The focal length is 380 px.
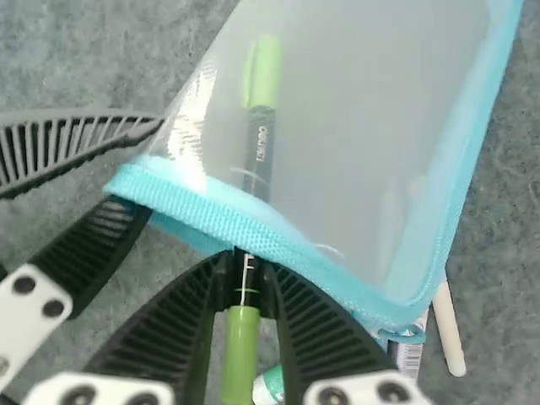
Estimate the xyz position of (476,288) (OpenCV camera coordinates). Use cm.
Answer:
(13.3, 5.7, 25.6)

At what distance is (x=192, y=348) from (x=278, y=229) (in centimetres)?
5.7

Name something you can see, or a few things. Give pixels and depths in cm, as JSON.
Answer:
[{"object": "printed label", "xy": [405, 353], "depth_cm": 24.4}, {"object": "thin white stick", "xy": [447, 324], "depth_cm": 24.9}, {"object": "green-and-black pen", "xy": [240, 342], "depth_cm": 12.0}]

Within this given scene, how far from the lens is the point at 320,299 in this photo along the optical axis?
107 mm

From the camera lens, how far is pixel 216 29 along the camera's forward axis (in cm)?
21.4

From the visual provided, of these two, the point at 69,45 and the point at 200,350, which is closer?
the point at 200,350

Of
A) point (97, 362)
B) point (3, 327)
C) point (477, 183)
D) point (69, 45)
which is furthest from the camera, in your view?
point (477, 183)

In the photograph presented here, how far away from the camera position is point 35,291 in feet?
0.363

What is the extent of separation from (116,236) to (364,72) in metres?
0.153

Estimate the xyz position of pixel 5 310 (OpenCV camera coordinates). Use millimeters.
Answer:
(-75, 29, 104)

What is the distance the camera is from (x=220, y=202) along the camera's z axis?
0.132 m

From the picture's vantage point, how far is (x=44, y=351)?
244 millimetres

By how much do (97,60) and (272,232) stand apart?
15.6 cm

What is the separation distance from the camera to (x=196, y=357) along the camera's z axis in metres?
0.088

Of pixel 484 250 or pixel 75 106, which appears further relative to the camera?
pixel 484 250

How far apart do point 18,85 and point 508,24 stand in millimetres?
284

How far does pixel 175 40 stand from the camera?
214mm

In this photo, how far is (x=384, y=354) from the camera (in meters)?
0.085
